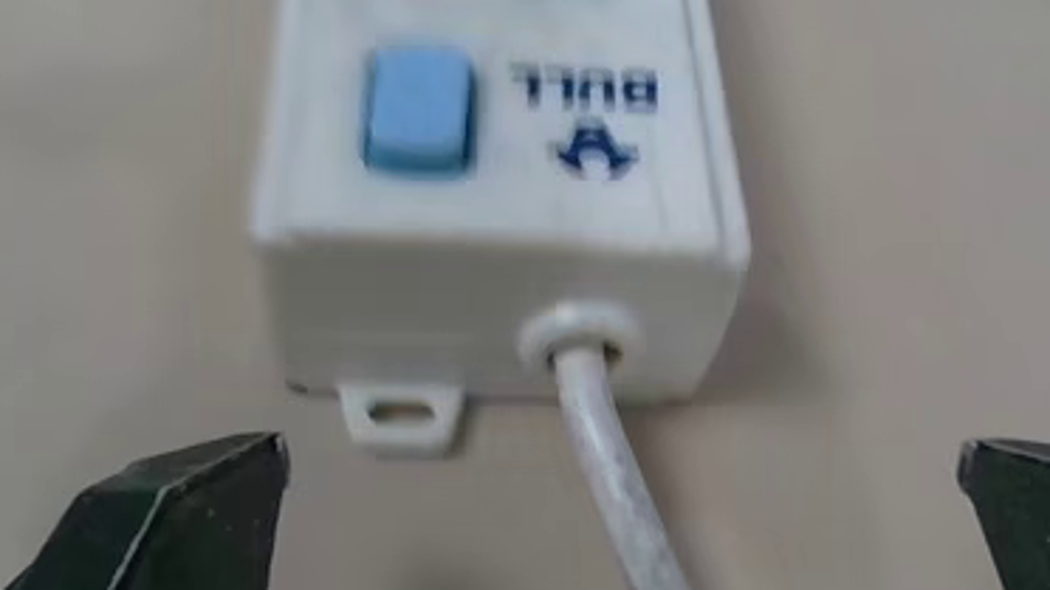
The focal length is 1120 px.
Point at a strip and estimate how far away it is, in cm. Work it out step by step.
Pixel: (501, 21)
Opposite edges: (275, 43), (712, 43)
Span in pixels = 712 - 275 = 437 px
Physical span ≈ 5.8 cm
Distance from the camera = focal length * physical span / span in pixels = 1120 * 5.8 / 437 = 14.9 cm
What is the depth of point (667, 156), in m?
0.137
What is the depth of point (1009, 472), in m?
0.094
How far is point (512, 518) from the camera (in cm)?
14.6
